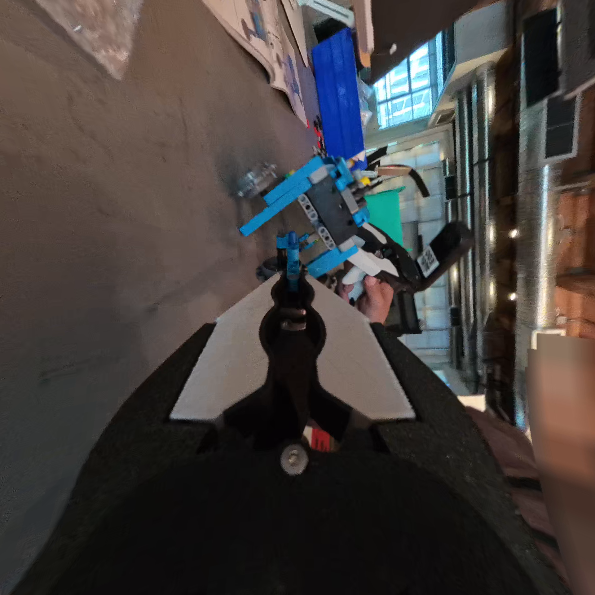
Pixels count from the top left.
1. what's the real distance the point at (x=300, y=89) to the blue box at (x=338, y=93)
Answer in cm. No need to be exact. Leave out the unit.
22
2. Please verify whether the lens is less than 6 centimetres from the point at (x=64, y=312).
No.
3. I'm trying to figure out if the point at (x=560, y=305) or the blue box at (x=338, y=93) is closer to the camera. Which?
blue box at (x=338, y=93)
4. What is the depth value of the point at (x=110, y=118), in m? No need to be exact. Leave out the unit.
0.12
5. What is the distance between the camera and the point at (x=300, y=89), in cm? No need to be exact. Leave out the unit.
49
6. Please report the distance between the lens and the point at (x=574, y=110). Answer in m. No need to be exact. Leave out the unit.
2.63
